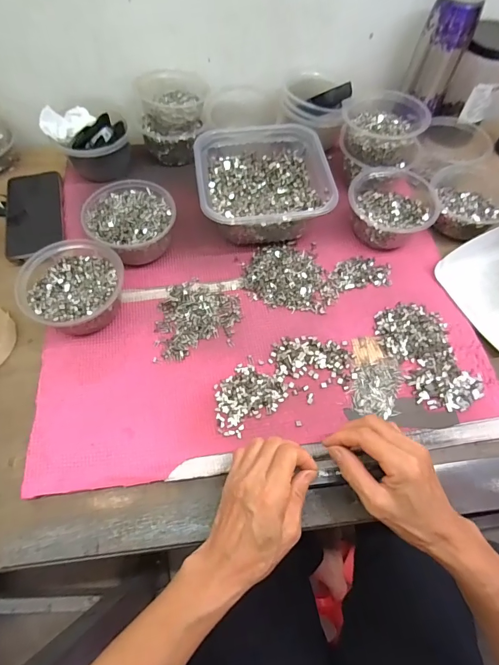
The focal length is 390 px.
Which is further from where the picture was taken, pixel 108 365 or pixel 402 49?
pixel 402 49

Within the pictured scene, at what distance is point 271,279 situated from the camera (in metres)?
0.496

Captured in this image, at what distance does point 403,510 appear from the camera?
31.9 centimetres

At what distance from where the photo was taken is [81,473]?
15.46 inches

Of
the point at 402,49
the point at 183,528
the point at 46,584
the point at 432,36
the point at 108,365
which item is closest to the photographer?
the point at 183,528

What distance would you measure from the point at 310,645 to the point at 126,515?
1.017 feet

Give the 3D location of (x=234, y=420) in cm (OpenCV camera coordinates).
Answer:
(-1.6, 9.6, 42.1)

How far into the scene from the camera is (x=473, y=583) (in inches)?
12.30

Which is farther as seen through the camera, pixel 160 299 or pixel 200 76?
pixel 200 76

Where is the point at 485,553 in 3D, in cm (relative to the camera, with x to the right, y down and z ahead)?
(19.6, 18.3, 32.1)

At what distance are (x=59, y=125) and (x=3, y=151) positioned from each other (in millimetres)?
123

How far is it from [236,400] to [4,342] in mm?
285

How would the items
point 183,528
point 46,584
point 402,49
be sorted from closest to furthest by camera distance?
1. point 183,528
2. point 402,49
3. point 46,584

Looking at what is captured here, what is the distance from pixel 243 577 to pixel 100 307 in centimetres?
30.1

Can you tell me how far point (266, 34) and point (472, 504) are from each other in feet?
2.188

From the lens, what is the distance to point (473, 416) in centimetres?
42.8

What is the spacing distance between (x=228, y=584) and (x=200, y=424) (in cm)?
15.3

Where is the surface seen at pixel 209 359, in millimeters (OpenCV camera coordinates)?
(-47, 32, 455)

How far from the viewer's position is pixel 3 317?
0.467m

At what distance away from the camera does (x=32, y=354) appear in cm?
46.7

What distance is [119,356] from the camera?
45.5 cm

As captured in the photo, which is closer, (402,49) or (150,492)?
(150,492)

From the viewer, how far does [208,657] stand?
46.0 centimetres
